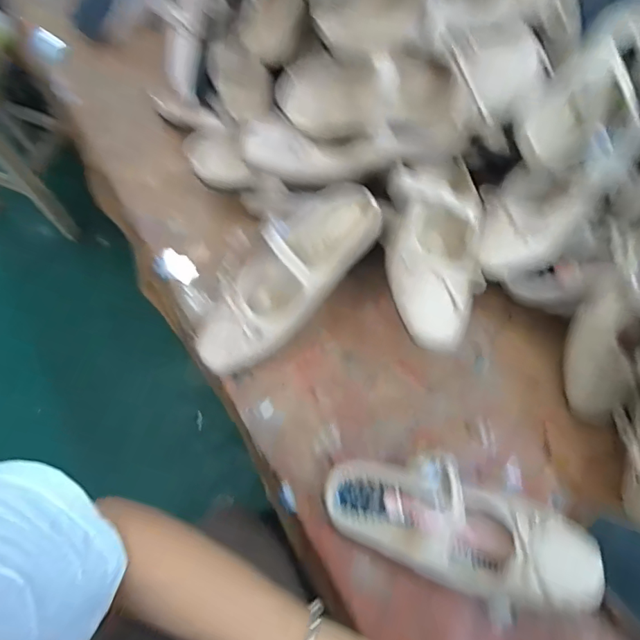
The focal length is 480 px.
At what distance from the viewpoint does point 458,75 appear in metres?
0.439

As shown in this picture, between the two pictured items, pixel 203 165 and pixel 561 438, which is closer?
pixel 561 438

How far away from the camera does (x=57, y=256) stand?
4.638ft

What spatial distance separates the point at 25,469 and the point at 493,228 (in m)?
0.461

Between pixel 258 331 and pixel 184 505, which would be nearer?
pixel 258 331

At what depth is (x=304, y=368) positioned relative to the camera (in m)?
0.516

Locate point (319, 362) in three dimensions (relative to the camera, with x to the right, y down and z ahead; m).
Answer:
(0.000, 0.046, 0.520)

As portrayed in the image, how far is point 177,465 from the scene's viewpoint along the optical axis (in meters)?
1.175

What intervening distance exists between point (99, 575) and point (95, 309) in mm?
1327

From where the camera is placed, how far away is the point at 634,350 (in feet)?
1.443

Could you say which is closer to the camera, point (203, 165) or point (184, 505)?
point (203, 165)

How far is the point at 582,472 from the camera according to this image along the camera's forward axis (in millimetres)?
471

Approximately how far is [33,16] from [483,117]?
694 mm

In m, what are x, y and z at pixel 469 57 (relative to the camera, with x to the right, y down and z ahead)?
(0.134, -0.235, 0.434)

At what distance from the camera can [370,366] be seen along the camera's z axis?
521 mm

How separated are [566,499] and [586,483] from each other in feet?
0.084

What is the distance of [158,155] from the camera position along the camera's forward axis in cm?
65.5

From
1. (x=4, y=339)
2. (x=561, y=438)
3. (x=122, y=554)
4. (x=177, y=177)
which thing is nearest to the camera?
(x=122, y=554)

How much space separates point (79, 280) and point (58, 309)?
0.112 metres

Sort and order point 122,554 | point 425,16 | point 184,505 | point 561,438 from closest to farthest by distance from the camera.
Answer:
point 122,554, point 425,16, point 561,438, point 184,505

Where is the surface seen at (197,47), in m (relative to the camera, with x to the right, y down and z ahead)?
(-0.149, -0.331, 0.587)

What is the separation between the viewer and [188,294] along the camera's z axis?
0.548 metres

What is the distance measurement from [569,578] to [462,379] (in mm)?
195
